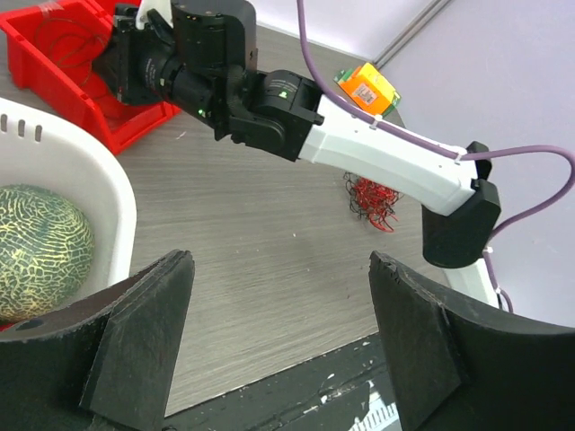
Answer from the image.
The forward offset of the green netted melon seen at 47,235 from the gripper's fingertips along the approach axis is 8.9 cm.
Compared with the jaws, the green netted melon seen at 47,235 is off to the left.
